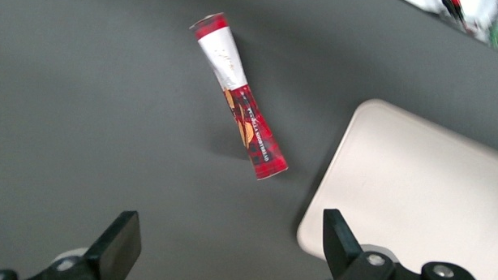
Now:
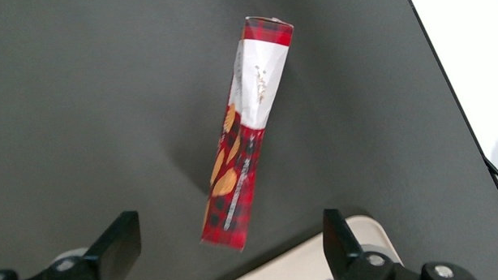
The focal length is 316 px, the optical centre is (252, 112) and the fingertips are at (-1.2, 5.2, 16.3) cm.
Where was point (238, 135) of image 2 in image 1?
[236, 100]
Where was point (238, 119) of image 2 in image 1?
[231, 92]
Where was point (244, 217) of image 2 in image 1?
[273, 145]
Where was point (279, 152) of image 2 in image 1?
[277, 98]
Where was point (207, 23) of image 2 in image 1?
[175, 50]
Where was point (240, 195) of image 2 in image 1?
[260, 132]
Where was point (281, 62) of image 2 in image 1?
[228, 37]
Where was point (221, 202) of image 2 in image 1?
[252, 146]
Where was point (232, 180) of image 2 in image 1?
[249, 127]
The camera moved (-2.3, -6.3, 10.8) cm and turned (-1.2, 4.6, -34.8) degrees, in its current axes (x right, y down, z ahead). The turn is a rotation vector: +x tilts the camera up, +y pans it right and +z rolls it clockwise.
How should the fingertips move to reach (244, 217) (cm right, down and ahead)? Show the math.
In image 1: (273, 145)
Lens distortion: small
Corrected for the turn = (273, 145) rotated by (1.2, -4.6, 34.8) degrees = (229, 137)
Parallax in y = 137 − 217 = -80 px
Pixels from centre = 137 − 112 = 25 px
Depth = (focal length × move down − pixels from centre × move ahead) / parallax = (316 × (-6.3) − 25 × 10.8) / (-80) = (-1990.8 − 270) / (-80) = -2260.8 / (-80) = 28.3 cm
Right of the camera = (x − centre x) × depth / focal length = (244 − 252) × 28.3 / 316 = -0.7 cm
Down from the camera = (y − centre y) × depth / focal length = (217 − 112) × 28.3 / 316 = 9.4 cm
Offset = (right, down, depth) − fingertips = (-0.7, 9.4, 28.3) − (-1.2, 5.2, 16.3) = (0.5, 4.2, 12.0) cm
Is that point where the fingertips would close? no
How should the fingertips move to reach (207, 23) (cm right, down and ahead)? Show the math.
In image 1: (175, 50)
Lens distortion: small
Corrected for the turn = (175, 50) rotated by (1.2, -4.6, 34.8) degrees = (201, 1)
Parallax in y = 1 − 23 = -22 px
Pixels from centre = 1 − 112 = -111 px
Depth = (focal length × move down − pixels from centre × move ahead) / parallax = (316 × (-6.3) − (-111) × 10.8) / (-22) = (-1990.8 − (-1198.8)) / (-22) = -792 / (-22) = 36.0 cm
Right of the camera = (x − centre x) × depth / focal length = (207 − 252) × 36.0 / 316 = -5.1 cm
Down from the camera = (y − centre y) × depth / focal length = (23 − 112) × 36.0 / 316 = -10.1 cm
Offset = (right, down, depth) − fingertips = (-5.1, -10.1, 36.0) − (-1.2, 5.2, 16.3) = (-3.9, -15.3, 19.7) cm
Is that point where the fingertips would close? no
